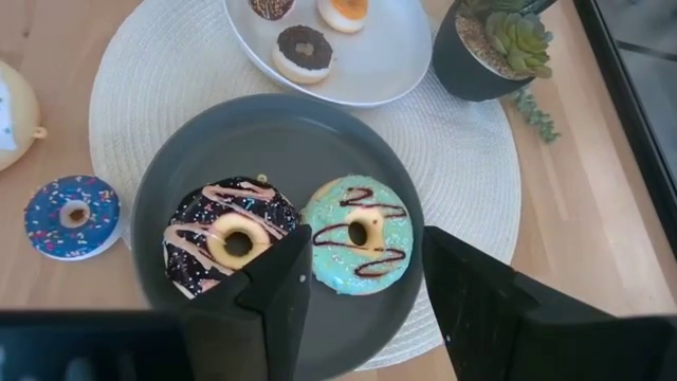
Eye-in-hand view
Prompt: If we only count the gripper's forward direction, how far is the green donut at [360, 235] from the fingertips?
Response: ~12.2cm

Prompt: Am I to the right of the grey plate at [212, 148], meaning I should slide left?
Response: yes

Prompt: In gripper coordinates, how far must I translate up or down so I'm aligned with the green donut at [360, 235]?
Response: down 6.1cm

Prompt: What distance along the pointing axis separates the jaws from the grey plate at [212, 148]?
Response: ~13.8cm

